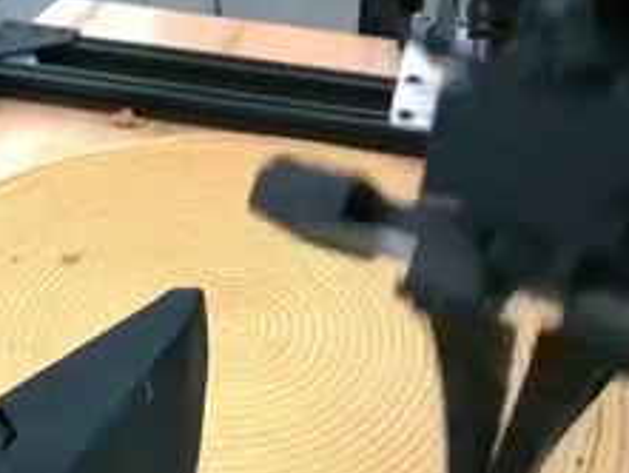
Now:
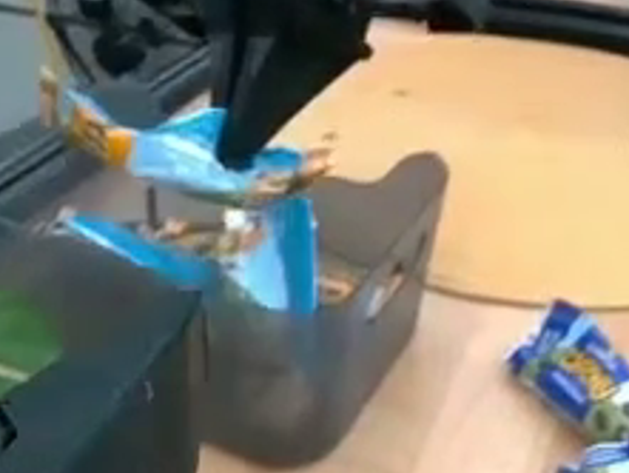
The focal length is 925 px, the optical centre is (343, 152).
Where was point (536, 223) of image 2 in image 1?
out of view
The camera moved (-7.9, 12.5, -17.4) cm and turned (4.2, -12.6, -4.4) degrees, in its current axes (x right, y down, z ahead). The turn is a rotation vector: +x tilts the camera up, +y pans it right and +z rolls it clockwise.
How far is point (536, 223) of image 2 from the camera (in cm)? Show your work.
Match in image 1: out of view, so can't triangulate
Depth ~ 51.7 cm
